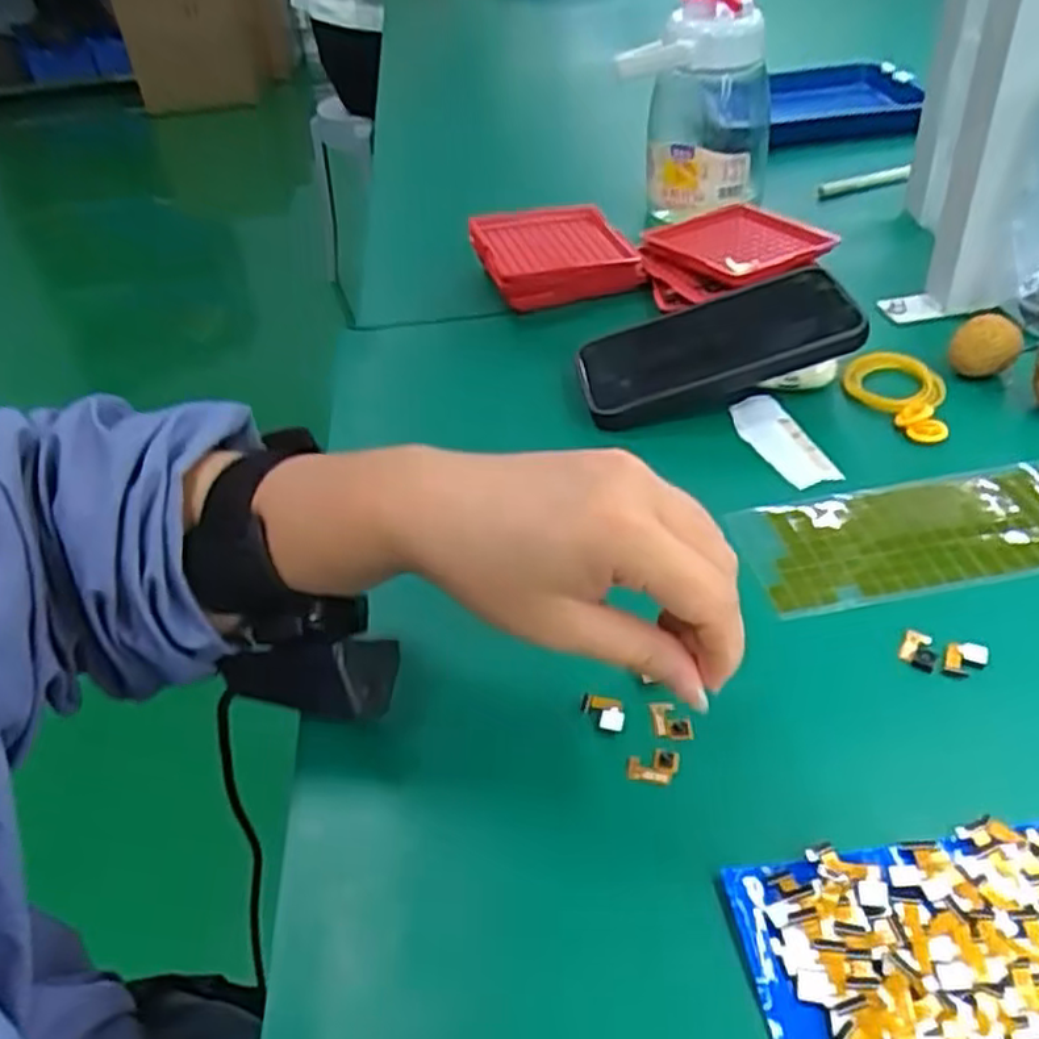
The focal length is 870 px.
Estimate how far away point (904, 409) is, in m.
0.49
